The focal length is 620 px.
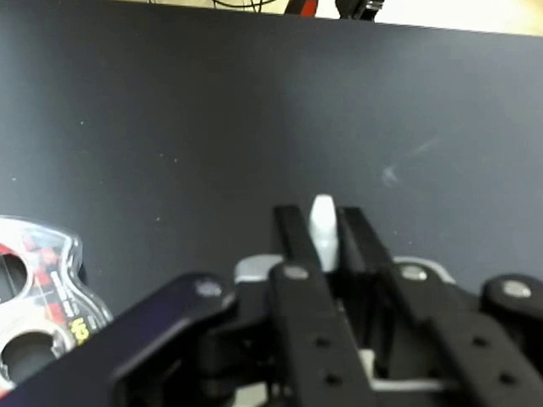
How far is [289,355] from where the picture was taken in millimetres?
96

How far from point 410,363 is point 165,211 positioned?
0.626 feet

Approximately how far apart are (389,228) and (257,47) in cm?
13.1

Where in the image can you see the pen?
(323, 230)

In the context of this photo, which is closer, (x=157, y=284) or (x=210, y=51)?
(x=157, y=284)

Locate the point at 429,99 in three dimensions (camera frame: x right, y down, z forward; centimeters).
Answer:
(9.5, -6.4, 38.5)

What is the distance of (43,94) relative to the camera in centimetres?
30.1

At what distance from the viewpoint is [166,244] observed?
0.280 m

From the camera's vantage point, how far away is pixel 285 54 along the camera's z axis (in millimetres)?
368

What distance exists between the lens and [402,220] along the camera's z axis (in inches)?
12.97

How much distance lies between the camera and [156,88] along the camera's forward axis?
0.326 meters

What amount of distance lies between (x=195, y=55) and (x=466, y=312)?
0.879ft

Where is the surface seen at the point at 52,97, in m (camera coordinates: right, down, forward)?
(-0.111, -0.054, 0.303)

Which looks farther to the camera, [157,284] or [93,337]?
[157,284]

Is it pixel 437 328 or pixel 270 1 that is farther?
pixel 270 1

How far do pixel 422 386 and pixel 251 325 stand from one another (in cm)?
3.4

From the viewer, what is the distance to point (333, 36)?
38.9 cm

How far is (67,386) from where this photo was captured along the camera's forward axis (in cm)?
9.2
